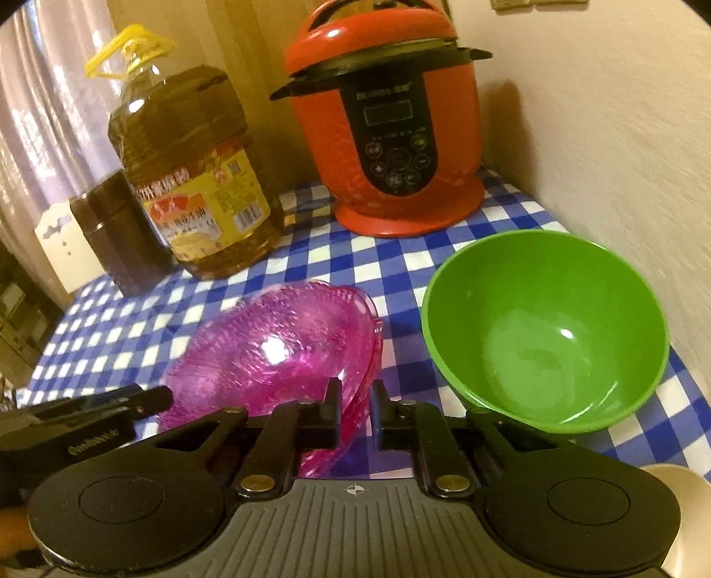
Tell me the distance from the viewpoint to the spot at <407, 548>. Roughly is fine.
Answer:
That's 41 mm.
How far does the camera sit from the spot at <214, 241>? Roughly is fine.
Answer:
That's 374 mm.
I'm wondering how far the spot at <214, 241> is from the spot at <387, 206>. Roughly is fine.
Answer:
approx 209 mm
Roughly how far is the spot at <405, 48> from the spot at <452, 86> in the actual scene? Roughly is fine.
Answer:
Roughly 59 mm.
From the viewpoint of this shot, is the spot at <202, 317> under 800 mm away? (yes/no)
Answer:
yes
